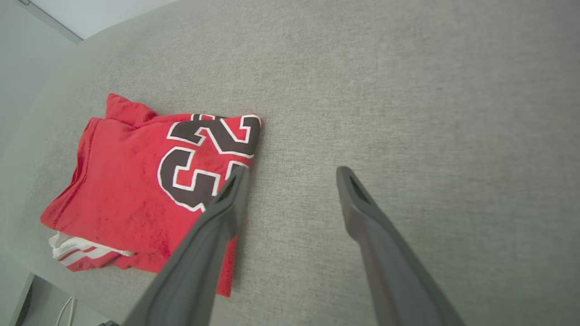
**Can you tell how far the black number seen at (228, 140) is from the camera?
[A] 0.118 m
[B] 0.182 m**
[B] 0.182 m

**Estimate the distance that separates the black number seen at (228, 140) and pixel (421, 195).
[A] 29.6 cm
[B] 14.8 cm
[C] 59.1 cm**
[B] 14.8 cm

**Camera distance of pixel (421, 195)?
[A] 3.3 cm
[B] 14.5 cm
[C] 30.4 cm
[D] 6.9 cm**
[B] 14.5 cm

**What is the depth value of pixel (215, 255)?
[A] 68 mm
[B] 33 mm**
[A] 68 mm

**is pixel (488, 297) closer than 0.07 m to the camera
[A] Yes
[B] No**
[B] No

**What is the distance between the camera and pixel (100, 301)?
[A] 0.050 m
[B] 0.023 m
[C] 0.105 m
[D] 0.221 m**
[D] 0.221 m

